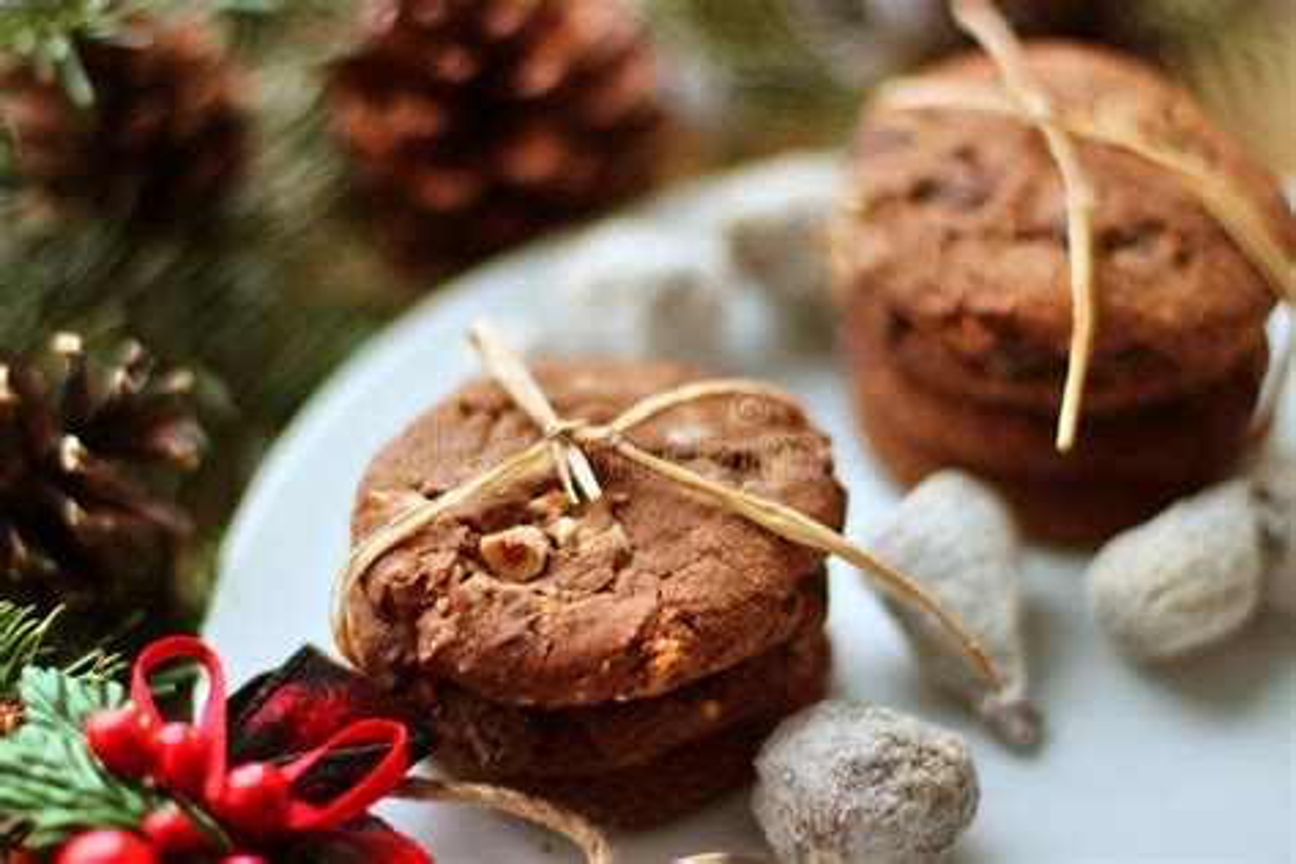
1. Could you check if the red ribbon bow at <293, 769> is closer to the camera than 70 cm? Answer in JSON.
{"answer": true}
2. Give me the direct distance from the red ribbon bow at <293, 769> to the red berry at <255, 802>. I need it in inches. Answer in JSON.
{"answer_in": 0.4}
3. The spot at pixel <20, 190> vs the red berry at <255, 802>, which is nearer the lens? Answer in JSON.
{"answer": "red berry at <255, 802>"}
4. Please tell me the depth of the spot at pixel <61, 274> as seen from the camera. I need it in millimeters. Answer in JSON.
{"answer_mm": 419}
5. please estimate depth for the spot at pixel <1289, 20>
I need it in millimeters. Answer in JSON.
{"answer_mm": 460}
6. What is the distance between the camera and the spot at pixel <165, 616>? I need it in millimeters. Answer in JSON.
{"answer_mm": 390}
